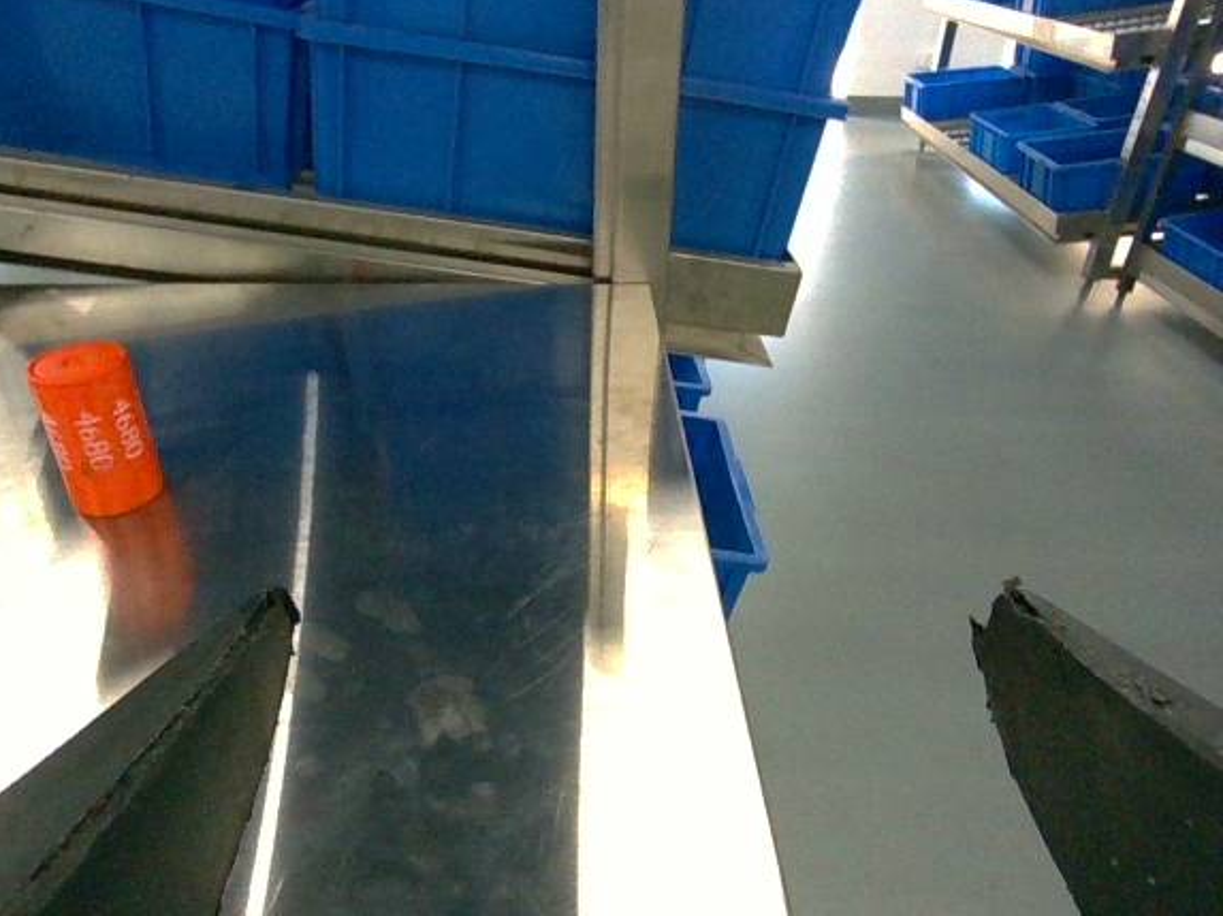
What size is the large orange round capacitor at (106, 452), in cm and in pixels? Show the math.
Physical size ≈ 9.2 cm
Opposite edges: (70, 345), (126, 511)
Size in pixels = √((126 − 70)² + (511 − 345)²) = 175 px
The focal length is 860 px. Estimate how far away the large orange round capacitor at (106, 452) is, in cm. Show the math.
Distance from the camera = focal length × physical size / size in pixels = 860 × 9.2 / 175 = 45.2 cm
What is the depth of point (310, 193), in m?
0.804
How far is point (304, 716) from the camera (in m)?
0.349
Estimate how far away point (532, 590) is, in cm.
41.6
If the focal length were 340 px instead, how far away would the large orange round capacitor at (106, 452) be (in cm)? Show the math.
Distance from the camera = focal length × physical size / size in pixels = 340 × 9.2 / 175 = 17.9 cm
